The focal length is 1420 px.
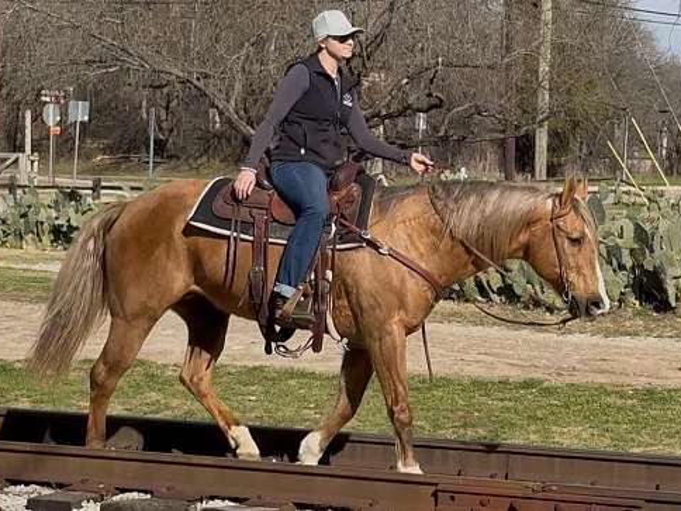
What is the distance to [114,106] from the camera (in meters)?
50.7

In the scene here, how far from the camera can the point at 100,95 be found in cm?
3551

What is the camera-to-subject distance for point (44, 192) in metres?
35.4

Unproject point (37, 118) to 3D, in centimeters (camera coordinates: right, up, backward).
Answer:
(-1362, 613, -6379)

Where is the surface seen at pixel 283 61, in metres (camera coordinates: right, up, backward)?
(-0.95, 3.25, -23.78)

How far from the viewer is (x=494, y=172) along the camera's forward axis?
119 ft

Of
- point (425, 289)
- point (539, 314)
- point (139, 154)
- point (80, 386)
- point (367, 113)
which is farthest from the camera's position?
point (139, 154)

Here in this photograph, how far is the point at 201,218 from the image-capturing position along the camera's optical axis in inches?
325

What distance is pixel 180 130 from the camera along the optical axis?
128 feet

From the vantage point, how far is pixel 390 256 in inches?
311

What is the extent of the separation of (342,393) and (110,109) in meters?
46.8

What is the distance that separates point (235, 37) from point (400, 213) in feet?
54.8

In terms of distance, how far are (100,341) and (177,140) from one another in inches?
1041

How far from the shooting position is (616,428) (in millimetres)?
10751

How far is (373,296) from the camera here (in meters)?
7.86

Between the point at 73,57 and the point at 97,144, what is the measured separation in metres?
41.4

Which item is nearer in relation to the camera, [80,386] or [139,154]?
[80,386]

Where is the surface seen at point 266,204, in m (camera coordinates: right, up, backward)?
(-0.42, 0.29, -8.13)

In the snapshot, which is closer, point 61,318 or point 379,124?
point 61,318

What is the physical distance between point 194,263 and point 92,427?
1.18 metres

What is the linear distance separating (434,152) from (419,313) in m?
19.9

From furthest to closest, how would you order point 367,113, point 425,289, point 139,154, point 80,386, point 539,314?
1. point 139,154
2. point 367,113
3. point 539,314
4. point 80,386
5. point 425,289

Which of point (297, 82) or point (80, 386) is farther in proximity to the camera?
point (80, 386)
